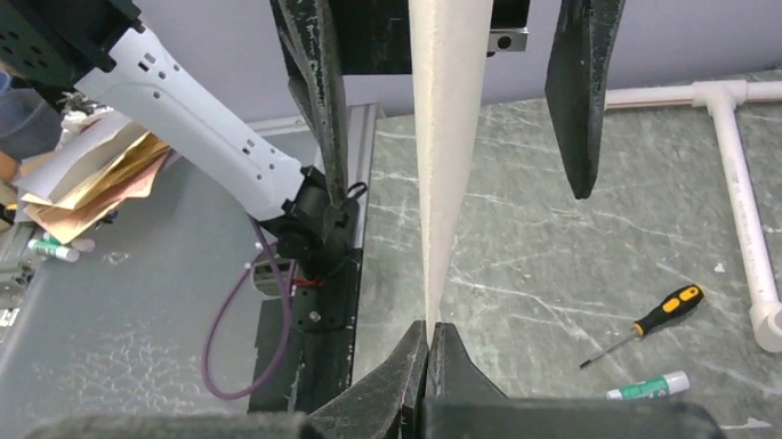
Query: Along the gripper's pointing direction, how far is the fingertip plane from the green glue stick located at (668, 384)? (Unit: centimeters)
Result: 15.3 cm more.
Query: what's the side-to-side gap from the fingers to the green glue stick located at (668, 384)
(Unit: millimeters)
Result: I'd say 222 mm to the right.
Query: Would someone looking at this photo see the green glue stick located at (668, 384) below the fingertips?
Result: Yes.
